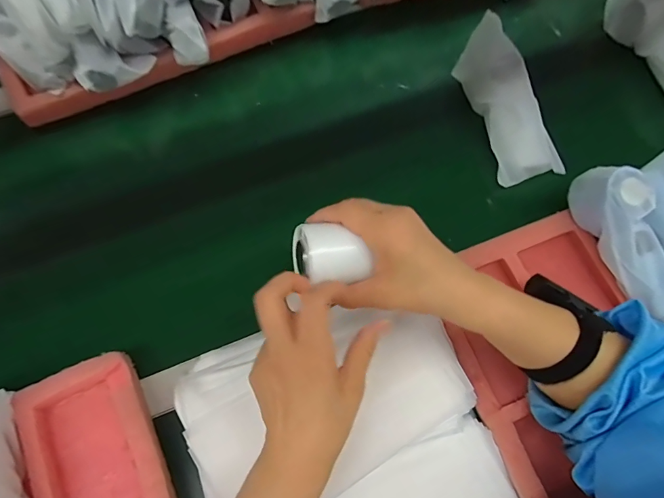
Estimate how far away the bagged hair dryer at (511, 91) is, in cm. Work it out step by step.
Edge pixels: (487, 10), (558, 174)
Actual size ≈ 21.7 cm
Apparent size = √((558 - 487)² + (174 - 10)²) = 179 px
Focal length ≈ 400 px
Distance = focal length · actual size / apparent size = 400 · 21.7 / 179 = 48.5 cm
